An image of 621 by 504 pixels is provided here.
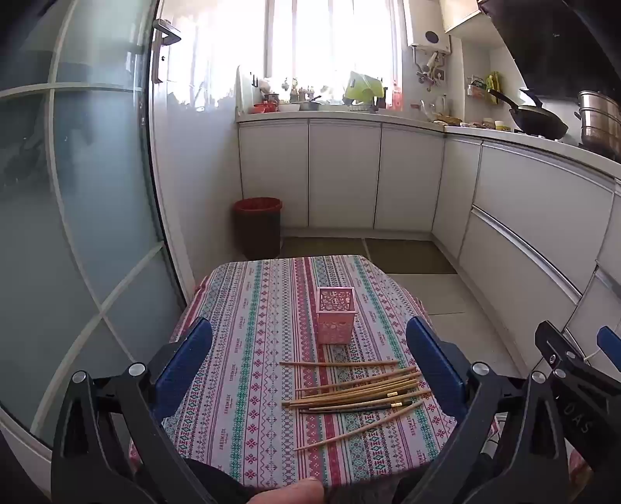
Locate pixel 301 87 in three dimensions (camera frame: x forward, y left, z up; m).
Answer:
(1.555, 0.069, 1.310)

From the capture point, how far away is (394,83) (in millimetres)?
1469

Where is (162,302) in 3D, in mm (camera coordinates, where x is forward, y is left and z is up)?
(500, 364, -122)

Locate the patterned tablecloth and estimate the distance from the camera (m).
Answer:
(252, 349), 0.464 m

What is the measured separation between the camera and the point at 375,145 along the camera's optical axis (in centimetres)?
121.1

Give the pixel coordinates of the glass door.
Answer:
(78, 194)

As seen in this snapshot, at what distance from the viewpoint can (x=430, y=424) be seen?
11.61 inches

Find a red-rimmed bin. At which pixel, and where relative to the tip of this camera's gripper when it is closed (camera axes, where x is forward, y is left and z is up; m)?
[258,227], offset (1.057, 0.262, 0.166)

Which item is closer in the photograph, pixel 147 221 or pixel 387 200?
pixel 147 221

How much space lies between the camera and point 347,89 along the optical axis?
133.7 cm

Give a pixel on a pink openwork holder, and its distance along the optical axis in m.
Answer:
[336,315], 0.435 m

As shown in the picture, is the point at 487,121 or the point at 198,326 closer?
the point at 198,326

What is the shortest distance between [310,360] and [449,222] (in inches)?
45.70

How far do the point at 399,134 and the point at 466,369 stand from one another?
54.48 inches

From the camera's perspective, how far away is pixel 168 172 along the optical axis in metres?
0.478

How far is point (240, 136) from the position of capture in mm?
1217

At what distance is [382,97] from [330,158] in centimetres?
68.6

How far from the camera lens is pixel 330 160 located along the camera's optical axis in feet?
4.165

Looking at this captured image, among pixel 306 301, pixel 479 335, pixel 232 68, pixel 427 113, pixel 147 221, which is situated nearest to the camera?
pixel 147 221

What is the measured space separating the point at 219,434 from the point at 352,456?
0.709ft

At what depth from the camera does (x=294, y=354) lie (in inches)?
18.01
